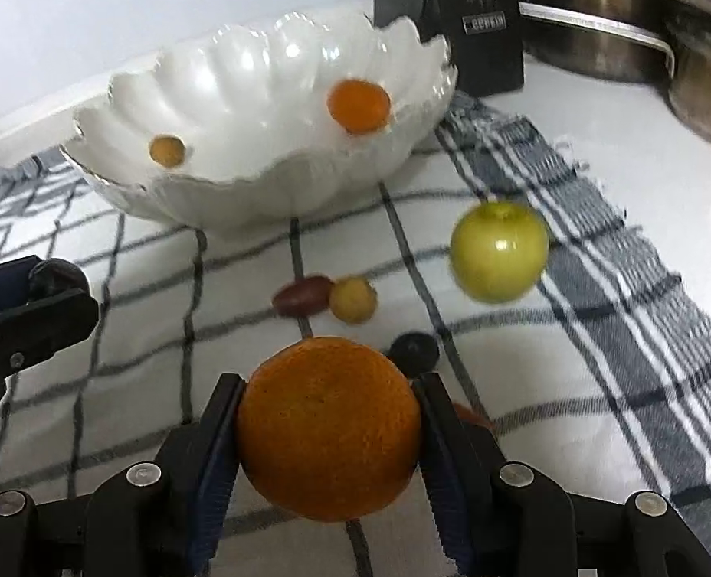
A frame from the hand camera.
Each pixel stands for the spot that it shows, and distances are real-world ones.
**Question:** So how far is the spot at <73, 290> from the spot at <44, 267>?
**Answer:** The vector from the spot at <73, 290> to the spot at <44, 267> has a length of 1.5 cm.

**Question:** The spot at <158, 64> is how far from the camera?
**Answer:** The spot at <158, 64> is at a depth of 36.9 cm.

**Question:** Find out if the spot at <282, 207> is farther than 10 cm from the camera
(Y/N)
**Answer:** Y.

